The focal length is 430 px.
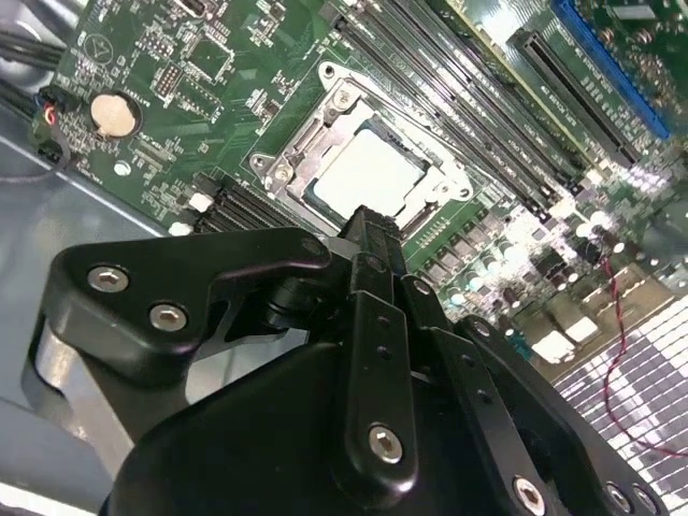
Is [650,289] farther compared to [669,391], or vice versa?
[669,391]

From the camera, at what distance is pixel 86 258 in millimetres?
73

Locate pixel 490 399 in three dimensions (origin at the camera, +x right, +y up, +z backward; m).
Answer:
(0.030, -0.029, -0.087)

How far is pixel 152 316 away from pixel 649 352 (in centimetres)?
31.9

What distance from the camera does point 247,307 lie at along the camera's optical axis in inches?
4.38

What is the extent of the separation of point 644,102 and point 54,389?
25.1cm

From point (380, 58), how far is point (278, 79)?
0.157ft

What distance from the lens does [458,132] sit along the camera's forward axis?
213mm

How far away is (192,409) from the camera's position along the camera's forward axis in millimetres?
65

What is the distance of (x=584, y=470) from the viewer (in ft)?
0.277

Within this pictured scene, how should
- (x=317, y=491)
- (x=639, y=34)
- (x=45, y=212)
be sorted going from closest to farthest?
(x=317, y=491), (x=639, y=34), (x=45, y=212)

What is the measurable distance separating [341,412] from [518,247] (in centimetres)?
21.2

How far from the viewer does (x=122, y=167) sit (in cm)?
21.7

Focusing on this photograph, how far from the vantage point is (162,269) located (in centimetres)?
8.1

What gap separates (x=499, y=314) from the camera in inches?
10.87

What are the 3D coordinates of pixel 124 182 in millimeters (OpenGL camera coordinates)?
(-115, 38, -223)

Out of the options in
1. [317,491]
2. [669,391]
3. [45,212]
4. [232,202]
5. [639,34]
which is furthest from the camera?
[669,391]

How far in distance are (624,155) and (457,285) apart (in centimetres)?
11.1

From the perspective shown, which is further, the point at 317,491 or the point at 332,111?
the point at 332,111

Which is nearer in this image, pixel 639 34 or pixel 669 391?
pixel 639 34

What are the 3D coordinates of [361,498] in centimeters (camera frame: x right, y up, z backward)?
(0.3, -3.5, -6.0)

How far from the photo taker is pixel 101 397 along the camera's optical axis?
2.58 inches

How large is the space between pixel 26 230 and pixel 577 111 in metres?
0.258
